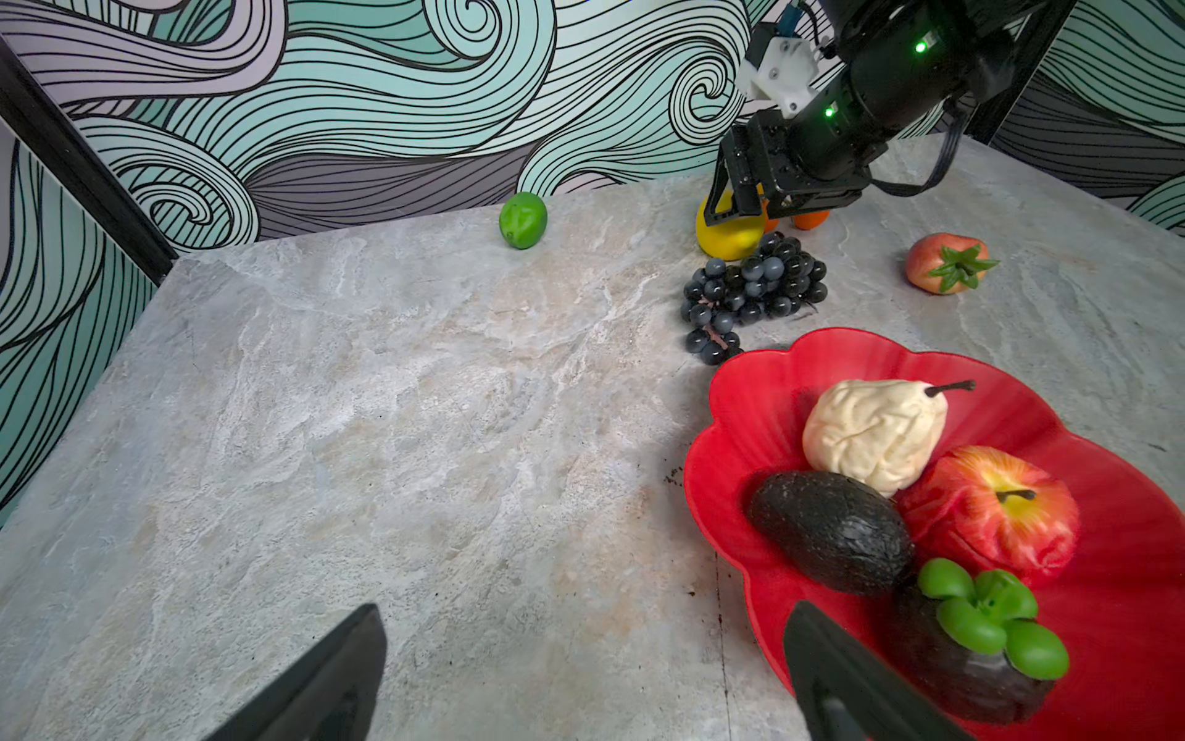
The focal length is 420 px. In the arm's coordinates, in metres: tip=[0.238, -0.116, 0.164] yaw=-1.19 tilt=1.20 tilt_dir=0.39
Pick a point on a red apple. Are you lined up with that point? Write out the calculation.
Red apple: pixel (989, 513)
Going straight down, the gripper lands at: (593, 704)
Offset right in the picture ~ 0.200 m
Offset up in the picture ~ 0.064 m
Picture right, in the arm's axes = (cos(yaw), sin(yaw)) = (cos(-1.19), sin(-1.19)) = (0.372, -0.928)
Picture up, in the arm's axes = (-sin(yaw), cos(yaw)) = (0.928, 0.372)
Move = offset right * picture right + offset up * picture up = 0.200 * (0.372, -0.928) + 0.064 * (0.928, 0.372) = (0.134, -0.162) m
New position = tip + move = (0.238, -0.116) + (0.134, -0.162) = (0.372, -0.278) m
Distance to move = sqrt(0.134**2 + (-0.162)**2) = 0.210 m
Lined up (within 0.02 m)? 0.210 >= 0.02, so no
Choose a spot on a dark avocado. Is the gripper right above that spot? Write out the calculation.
Dark avocado: pixel (829, 520)
Going straight down, the gripper lands at: (593, 704)
Offset right in the picture ~ 0.130 m
Offset up in the picture ~ 0.070 m
Picture right, in the arm's axes = (cos(yaw), sin(yaw)) = (cos(-1.19), sin(-1.19)) = (0.372, -0.928)
Picture up, in the arm's axes = (-sin(yaw), cos(yaw)) = (0.928, 0.372)
Move = offset right * picture right + offset up * picture up = 0.130 * (0.372, -0.928) + 0.070 * (0.928, 0.372) = (0.113, -0.095) m
New position = tip + move = (0.238, -0.116) + (0.113, -0.095) = (0.351, -0.211) m
Distance to move = sqrt(0.113**2 + (-0.095)**2) = 0.148 m
Lined up (within 0.02 m)? 0.148 >= 0.02, so no
